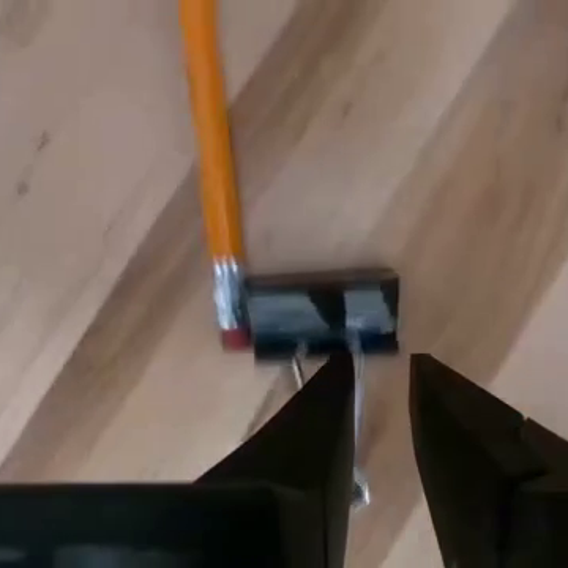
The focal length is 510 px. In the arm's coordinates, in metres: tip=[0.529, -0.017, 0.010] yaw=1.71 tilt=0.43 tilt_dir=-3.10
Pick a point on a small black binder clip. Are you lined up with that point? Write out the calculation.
Small black binder clip: at (322, 316)
Spot straight below the gripper: (383, 368)
Offset right in the picture ≈ -0.015 m
Offset up in the picture ≈ 0.011 m
Picture right, in the arm's axes = (cos(yaw), sin(yaw)) = (cos(1.71), sin(1.71)) = (-0.139, 0.990)
Picture up, in the arm's axes = (-sin(yaw), cos(yaw)) = (-0.990, -0.139)
Move = offset right * picture right + offset up * picture up = -0.015 * (-0.139, 0.990) + 0.011 * (-0.990, -0.139) = (-0.009, -0.016) m
New position = tip + move = (0.529, -0.017) + (-0.009, -0.016) = (0.520, -0.033) m
Distance to move = sqrt((-0.009)^2 + (-0.016)^2) = 0.018 m
Lined up (within 0.02 m)? 0.018 < 0.02, so yes
